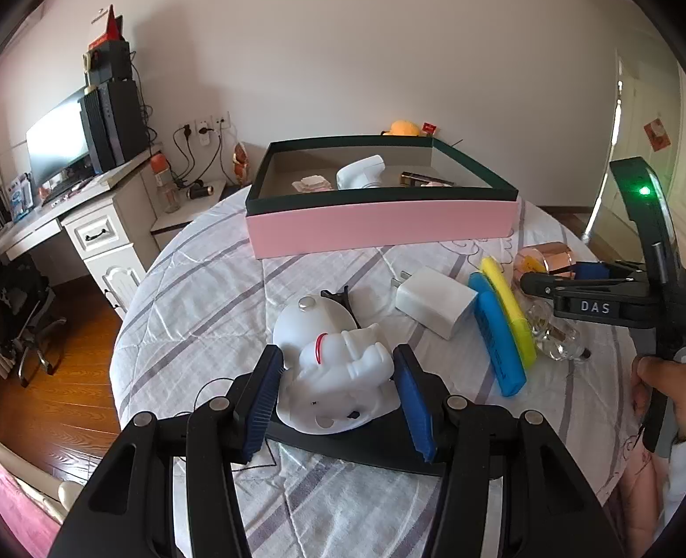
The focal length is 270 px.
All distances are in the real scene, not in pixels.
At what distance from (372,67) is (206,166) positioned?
37.21 inches

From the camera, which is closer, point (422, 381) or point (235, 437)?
point (235, 437)

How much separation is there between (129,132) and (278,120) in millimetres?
697

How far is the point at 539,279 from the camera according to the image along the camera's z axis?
6.57 inches

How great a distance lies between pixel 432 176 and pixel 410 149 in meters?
0.063

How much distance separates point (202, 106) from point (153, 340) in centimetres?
125.9

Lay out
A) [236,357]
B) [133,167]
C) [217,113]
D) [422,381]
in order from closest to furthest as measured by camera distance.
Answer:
[422,381], [236,357], [133,167], [217,113]

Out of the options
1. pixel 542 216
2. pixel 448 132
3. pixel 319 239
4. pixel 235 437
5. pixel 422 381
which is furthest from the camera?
pixel 448 132

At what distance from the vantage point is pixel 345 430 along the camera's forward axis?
0.354 ft

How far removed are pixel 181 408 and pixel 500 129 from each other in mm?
1946

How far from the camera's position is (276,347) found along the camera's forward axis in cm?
10.5

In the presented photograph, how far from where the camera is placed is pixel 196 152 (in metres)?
1.073

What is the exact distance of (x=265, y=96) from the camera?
101.2 cm

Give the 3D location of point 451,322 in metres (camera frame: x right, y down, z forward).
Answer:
(0.070, 0.028, 0.165)

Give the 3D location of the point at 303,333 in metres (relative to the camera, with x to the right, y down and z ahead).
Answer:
(-0.017, 0.023, 0.114)

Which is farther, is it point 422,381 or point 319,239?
point 319,239

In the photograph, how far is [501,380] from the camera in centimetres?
13.9

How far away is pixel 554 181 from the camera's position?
1.686 meters

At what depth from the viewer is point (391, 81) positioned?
3.546ft

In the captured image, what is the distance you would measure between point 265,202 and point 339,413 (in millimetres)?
179

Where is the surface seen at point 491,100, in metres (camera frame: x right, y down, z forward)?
(0.907, -1.078, 1.203)

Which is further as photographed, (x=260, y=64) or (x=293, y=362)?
(x=260, y=64)

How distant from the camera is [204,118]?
3.254 feet
